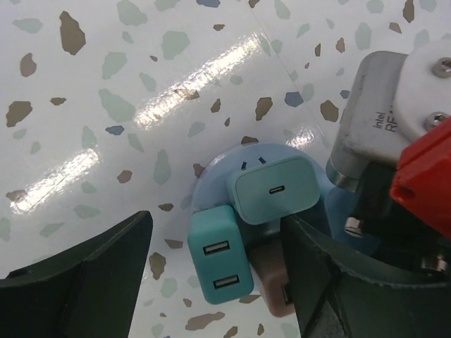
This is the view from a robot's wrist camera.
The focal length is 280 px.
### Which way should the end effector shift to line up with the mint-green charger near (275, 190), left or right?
The mint-green charger near (275, 190)? right.

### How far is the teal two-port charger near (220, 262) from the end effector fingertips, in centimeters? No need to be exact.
About 3 cm.

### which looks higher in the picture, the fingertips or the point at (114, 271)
The fingertips are higher in the picture.

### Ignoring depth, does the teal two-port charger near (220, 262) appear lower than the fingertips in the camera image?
Yes.

